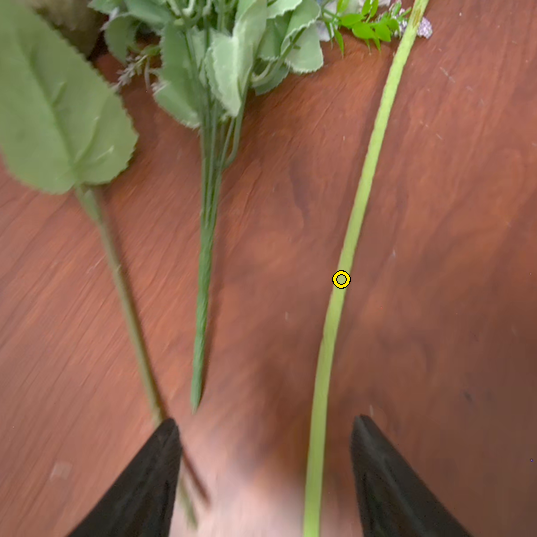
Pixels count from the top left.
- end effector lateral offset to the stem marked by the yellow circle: right: 40 mm
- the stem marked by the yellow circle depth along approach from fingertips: 70 mm
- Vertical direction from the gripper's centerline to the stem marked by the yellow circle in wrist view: up
